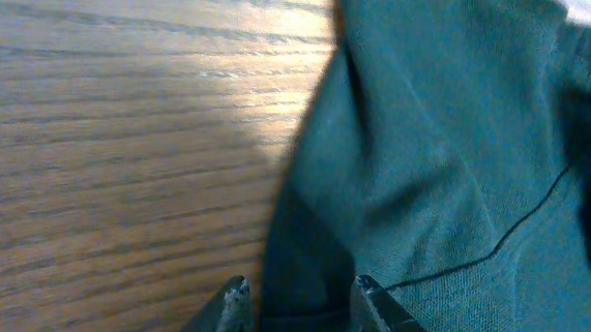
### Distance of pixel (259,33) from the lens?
11.8 cm

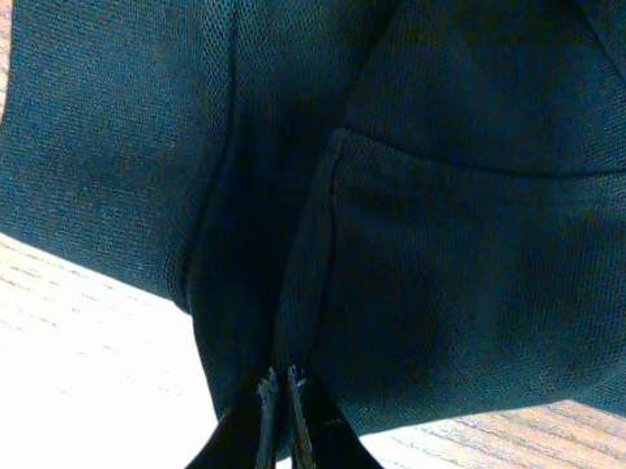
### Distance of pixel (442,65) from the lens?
10.7 cm

